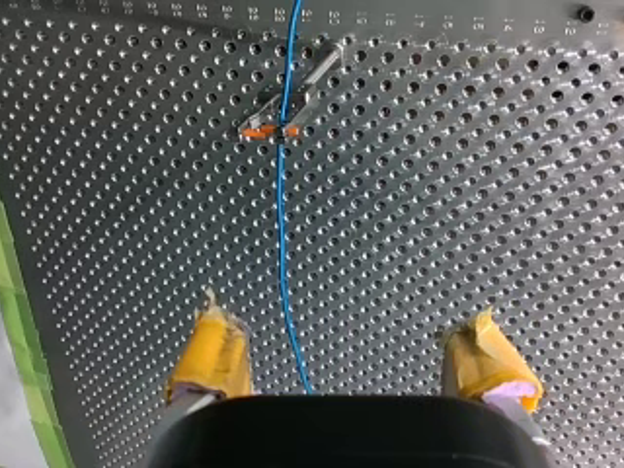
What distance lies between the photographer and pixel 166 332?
0.626 meters

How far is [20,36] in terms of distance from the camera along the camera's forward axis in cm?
49.3

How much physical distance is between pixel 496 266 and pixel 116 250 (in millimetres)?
360

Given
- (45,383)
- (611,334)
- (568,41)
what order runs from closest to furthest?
1. (568,41)
2. (611,334)
3. (45,383)

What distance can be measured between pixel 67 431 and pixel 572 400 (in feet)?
1.993

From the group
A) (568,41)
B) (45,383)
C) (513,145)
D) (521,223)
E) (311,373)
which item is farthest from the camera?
(45,383)

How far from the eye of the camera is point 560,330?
19.80 inches

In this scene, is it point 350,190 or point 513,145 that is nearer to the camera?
point 513,145

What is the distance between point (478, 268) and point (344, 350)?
0.535ft

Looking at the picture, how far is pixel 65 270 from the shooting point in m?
0.616

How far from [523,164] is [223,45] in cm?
24.4

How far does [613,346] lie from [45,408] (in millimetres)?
657

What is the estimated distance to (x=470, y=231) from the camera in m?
0.476

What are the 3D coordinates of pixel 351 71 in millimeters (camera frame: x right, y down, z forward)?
(30, -120, 437)

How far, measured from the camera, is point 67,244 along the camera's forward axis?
0.597 m

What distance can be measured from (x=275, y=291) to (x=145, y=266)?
0.439ft

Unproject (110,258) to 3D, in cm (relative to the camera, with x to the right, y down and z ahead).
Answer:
(-20.0, 2.4, 59.2)

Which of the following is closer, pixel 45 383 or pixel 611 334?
pixel 611 334

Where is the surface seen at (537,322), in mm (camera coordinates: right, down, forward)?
(198, 78, 508)

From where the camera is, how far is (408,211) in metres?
0.483

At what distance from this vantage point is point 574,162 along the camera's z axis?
0.427 m

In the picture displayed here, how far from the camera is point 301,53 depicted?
1.444 ft

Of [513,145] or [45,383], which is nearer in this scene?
[513,145]
